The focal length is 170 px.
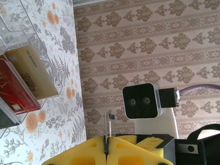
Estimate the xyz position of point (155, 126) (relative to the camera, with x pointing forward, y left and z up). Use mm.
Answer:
(195, -53, -52)

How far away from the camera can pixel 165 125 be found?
0.627 ft

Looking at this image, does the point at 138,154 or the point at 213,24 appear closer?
the point at 138,154

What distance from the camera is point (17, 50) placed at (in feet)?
0.643

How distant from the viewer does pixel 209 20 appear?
2.189 feet

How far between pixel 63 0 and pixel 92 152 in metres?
0.630

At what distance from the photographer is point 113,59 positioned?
2.399 ft

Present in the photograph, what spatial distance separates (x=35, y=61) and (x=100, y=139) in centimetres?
16.6

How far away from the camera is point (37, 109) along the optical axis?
0.237 m

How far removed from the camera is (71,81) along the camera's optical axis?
1.907 ft

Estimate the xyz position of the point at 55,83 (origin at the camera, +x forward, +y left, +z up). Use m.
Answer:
(0.452, 0.151, -0.002)

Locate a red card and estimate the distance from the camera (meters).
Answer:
(6,87), 0.202 meters

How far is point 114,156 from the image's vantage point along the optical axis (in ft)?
0.223

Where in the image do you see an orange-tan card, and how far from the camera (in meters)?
[36,74], 0.222 meters

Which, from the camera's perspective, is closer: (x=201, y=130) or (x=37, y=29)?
(x=201, y=130)

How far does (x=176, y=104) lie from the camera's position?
188mm

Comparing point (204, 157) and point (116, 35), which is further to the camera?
point (116, 35)

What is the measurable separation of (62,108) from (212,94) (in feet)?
1.859

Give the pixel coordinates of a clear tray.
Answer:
(16,38)

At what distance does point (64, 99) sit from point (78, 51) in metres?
0.319
